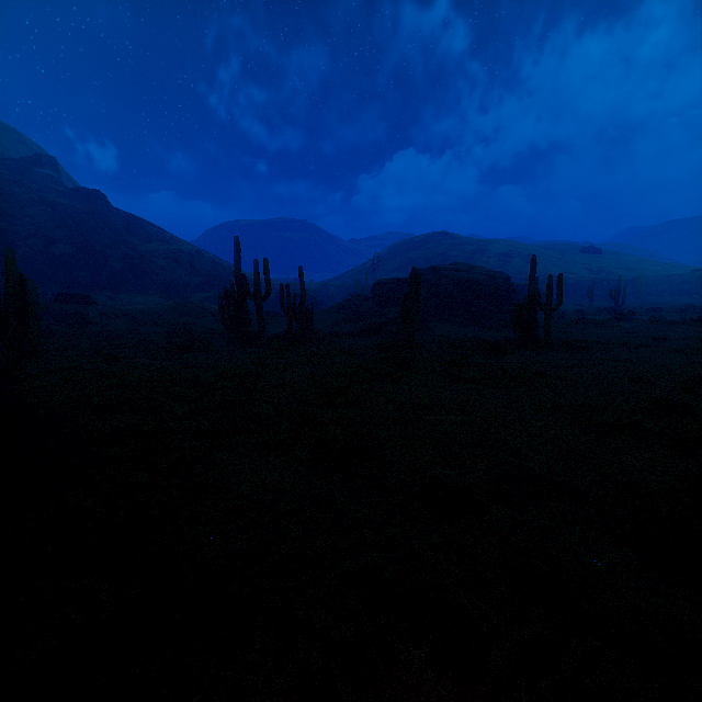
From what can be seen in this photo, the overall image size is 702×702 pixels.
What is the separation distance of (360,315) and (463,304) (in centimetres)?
790

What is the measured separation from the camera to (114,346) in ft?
61.4

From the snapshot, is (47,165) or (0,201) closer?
(0,201)

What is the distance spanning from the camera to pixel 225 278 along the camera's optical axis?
169ft

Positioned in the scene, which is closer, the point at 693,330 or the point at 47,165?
the point at 693,330

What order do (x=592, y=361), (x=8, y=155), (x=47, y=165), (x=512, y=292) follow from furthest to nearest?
1. (x=8, y=155)
2. (x=47, y=165)
3. (x=512, y=292)
4. (x=592, y=361)

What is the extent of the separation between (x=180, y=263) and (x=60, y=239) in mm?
12332

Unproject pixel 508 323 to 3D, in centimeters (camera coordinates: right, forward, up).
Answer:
(1076, 2400, 191)

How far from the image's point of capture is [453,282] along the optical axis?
1109 inches

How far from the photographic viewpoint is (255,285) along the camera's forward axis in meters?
18.8

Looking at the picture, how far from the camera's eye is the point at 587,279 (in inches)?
2589

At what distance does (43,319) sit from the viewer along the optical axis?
21.4 meters

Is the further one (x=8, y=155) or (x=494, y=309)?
(x=8, y=155)

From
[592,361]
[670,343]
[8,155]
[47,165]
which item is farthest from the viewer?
[8,155]

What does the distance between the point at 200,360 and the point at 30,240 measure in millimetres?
39269

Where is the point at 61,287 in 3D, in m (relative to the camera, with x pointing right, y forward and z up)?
(-28.87, 35.06, 6.30)

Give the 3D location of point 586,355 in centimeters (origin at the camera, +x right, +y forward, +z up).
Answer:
(865, 1291, -18)

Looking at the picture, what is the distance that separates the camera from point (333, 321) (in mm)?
28141

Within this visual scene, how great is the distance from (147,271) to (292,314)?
34380mm

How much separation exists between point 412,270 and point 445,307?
495 inches

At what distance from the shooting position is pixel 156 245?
164 feet

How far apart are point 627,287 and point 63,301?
8029cm

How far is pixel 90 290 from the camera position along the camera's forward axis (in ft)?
121
